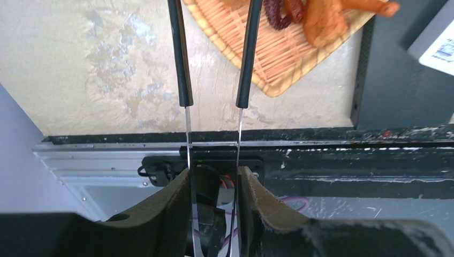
From the wrist camera view, how far is the woven wicker basket at x=287, y=58 from the fingertips? In centimetres, please.
14.4
